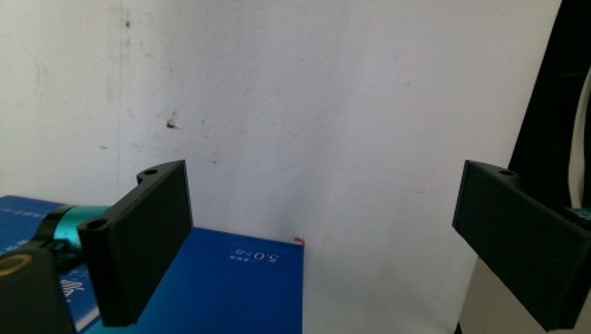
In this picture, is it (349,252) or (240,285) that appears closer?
(240,285)

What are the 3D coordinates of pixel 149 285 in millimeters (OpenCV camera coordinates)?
(-38, 31, 78)

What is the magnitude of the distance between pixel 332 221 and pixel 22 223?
8.65 inches

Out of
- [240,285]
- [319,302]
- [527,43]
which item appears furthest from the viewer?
[319,302]

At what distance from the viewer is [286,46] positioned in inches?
8.41

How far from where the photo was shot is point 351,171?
231 millimetres

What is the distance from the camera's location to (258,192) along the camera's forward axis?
23.7 cm

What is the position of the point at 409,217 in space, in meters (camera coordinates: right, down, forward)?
(0.089, 0.040, 0.238)

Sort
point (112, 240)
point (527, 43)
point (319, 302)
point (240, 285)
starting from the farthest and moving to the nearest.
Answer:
point (319, 302), point (527, 43), point (240, 285), point (112, 240)

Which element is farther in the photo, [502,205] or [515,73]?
[515,73]

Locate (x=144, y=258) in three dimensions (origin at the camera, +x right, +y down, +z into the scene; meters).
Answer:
(-0.038, 0.023, 0.076)

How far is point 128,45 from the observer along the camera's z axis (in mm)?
216

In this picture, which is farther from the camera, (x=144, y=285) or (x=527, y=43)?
(x=527, y=43)

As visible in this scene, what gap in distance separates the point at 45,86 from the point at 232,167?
0.494 ft

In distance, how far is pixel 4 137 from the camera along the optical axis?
233 mm

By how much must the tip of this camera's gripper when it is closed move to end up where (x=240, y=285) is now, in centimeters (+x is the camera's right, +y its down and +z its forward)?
(-4.3, 6.4, 6.8)

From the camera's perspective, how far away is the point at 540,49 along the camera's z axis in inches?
8.26

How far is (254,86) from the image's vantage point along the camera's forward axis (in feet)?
0.721

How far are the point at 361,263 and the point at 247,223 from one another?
9.9cm

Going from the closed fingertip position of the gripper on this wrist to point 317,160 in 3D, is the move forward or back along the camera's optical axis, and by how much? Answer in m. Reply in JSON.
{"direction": "forward", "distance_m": 0.117}

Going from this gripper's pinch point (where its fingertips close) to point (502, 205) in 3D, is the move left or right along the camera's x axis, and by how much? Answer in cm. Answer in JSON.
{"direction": "right", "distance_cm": 4.7}

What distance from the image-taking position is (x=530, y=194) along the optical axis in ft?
0.248

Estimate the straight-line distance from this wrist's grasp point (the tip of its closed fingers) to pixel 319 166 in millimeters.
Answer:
118

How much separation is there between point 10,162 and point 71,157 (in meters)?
0.050

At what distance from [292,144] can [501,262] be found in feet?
0.535

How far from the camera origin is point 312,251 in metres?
0.246

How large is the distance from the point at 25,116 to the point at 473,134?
1.108ft
